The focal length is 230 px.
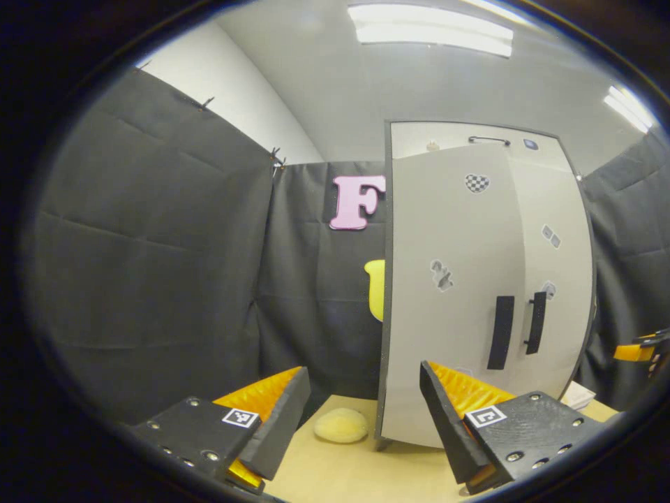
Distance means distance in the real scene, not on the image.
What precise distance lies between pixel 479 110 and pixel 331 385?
2796 millimetres

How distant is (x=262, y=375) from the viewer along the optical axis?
2.817 ft

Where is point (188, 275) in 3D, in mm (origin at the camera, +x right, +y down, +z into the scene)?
(-542, 95, 686)

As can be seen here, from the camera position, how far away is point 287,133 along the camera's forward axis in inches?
74.26

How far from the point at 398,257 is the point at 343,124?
2.324m

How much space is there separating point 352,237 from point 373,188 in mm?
321

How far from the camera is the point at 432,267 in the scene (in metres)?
0.400

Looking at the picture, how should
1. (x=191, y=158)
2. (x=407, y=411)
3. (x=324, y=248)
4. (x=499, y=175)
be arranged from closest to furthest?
(x=499, y=175) < (x=407, y=411) < (x=191, y=158) < (x=324, y=248)

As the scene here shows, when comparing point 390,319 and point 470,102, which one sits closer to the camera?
point 390,319

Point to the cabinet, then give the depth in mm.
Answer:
[463, 279], 353 mm

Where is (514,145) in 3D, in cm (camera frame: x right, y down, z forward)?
(47.4, -33.6, 38.9)

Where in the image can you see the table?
(359, 475)

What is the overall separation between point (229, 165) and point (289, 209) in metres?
0.405

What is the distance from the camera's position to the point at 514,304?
0.902ft

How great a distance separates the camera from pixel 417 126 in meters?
0.515

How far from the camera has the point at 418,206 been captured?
0.435m

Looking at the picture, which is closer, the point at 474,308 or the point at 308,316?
the point at 474,308

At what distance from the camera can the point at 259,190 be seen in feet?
3.517

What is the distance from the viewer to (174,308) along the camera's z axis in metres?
0.608
